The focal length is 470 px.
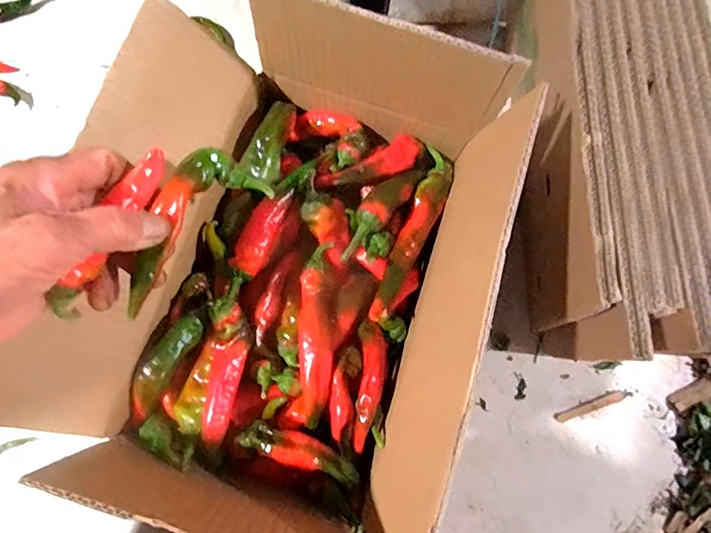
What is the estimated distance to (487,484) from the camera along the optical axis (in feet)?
1.948

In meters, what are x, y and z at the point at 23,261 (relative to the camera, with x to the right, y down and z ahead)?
(-0.139, -0.002, 0.196)

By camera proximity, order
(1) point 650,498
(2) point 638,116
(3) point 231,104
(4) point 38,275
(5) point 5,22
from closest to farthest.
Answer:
(4) point 38,275, (2) point 638,116, (3) point 231,104, (1) point 650,498, (5) point 5,22

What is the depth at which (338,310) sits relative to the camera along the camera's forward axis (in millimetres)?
336

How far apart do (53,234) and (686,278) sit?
1.119ft

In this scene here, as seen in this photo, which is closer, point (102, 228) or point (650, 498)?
point (102, 228)

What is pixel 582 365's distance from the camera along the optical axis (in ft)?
2.038

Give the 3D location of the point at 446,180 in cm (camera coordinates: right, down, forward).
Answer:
(7.2, -6.8, 36.9)

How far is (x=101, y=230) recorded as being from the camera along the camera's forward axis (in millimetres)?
218

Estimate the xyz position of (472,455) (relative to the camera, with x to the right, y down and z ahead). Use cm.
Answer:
(15.2, 24.6, 60.6)

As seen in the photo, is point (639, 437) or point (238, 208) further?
point (639, 437)

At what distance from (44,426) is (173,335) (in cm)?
8.8

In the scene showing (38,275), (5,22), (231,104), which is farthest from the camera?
(5,22)

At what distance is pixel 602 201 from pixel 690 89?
0.102 metres

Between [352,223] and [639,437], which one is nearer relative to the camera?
[352,223]

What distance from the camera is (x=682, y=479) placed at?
1.911 ft

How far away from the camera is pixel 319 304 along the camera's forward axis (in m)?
0.328

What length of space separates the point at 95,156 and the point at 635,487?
68.9 centimetres

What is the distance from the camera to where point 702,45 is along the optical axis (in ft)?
1.026

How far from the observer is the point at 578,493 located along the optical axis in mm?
588

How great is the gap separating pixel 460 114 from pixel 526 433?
1.465 ft

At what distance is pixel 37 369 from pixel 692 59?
45.9 cm

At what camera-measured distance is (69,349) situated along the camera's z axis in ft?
0.939
